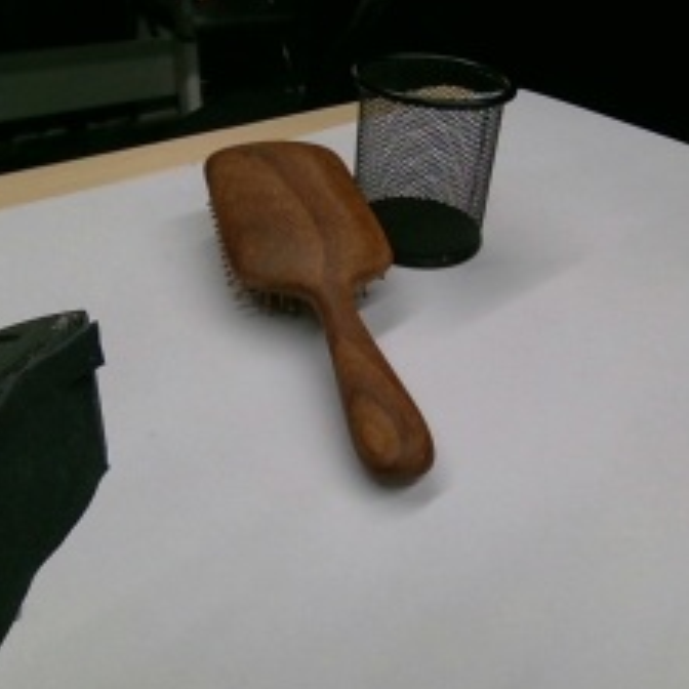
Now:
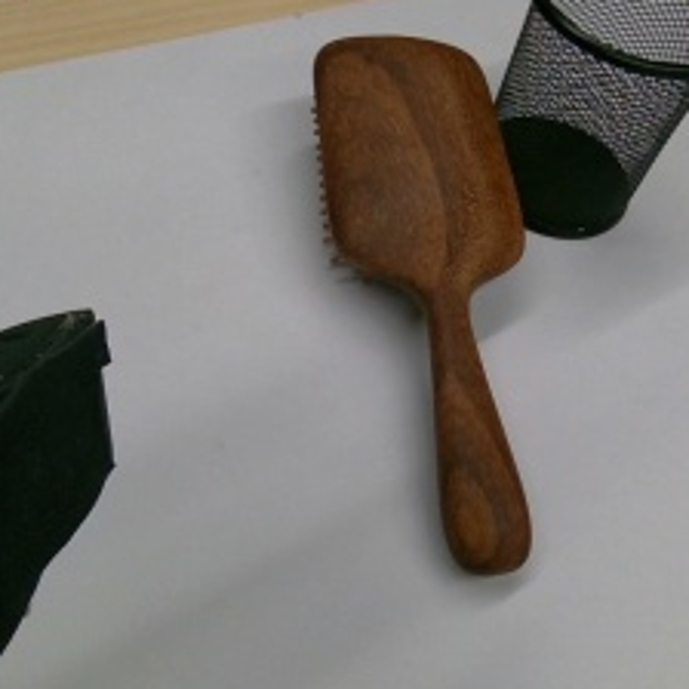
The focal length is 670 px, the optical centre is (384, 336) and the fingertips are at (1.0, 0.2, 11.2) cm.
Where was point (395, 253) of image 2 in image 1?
[283, 266]
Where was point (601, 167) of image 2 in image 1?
[452, 218]
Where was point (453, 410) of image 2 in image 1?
[348, 361]
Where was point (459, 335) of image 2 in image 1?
[345, 313]
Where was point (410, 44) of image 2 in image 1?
[277, 144]
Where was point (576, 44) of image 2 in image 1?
[397, 102]
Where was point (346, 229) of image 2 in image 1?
[241, 258]
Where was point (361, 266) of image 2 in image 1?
[256, 282]
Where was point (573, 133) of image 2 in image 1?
[427, 204]
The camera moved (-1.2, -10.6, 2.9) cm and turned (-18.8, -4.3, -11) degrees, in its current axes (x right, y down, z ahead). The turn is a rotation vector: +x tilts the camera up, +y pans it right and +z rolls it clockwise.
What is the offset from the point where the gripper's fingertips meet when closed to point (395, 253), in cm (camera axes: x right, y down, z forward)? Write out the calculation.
Same point in image 1: (283, 266)
Lens distortion: small
With the camera's turn undone = (283, 266) rotated by (18.8, 4.3, 11) degrees = (366, 14)
Shift in y = 14 - 253 = -239 px
Pixels from centre = 14 - 336 = -322 px
Depth = (focal length · move down - pixels from centre · move ahead) / shift = (670 · (-10.6) - (-322) · 2.9) / (-239) = (-7102 - (-933.8)) / (-239) = -6168.2 / (-239) = 25.8 cm
Right of the camera = (x - centre x) · depth / focal length = (395 - 384) · 25.8 / 670 = 0.4 cm
Down from the camera = (y - centre y) · depth / focal length = (253 - 336) · 25.8 / 670 = -3.2 cm
From the fingertips = (right, down, depth) - fingertips = (0.4, -3.2, 25.8) - (1.0, 0.2, 11.2) = (-0.6, -3.4, 14.6) cm
Between the fingers? no
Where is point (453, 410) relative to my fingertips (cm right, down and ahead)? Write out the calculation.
Same point in image 1: (348, 361)
Lens distortion: small
With the camera's turn undone = (348, 361) rotated by (18.8, 4.3, 11) degrees = (416, 134)
Shift in y = 134 - 410 = -276 px
Pixels from centre = 134 - 336 = -202 px
Depth = (focal length · move down - pixels from centre · move ahead) / shift = (670 · (-10.6) - (-202) · 2.9) / (-276) = (-7102 - (-585.8)) / (-276) = -6516.2 / (-276) = 23.6 cm
Right of the camera = (x - centre x) · depth / focal length = (453 - 384) · 23.6 / 670 = 2.4 cm
Down from the camera = (y - centre y) · depth / focal length = (410 - 336) · 23.6 / 670 = 2.6 cm
From the fingertips = (right, down, depth) - fingertips = (2.4, 2.6, 23.6) - (1.0, 0.2, 11.2) = (1.4, 2.4, 12.4) cm
Between the fingers? no
